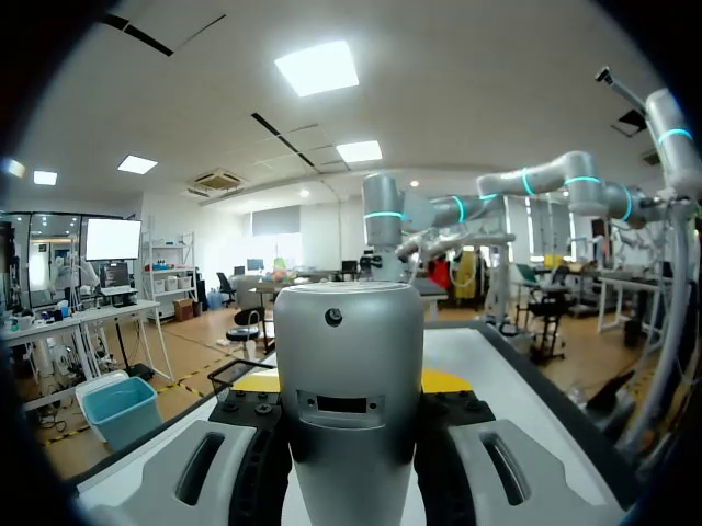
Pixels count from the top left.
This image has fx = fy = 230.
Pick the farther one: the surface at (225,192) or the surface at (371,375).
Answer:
surface at (225,192)
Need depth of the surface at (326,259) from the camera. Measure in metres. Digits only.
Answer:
5.07
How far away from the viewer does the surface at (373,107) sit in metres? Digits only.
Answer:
2.07
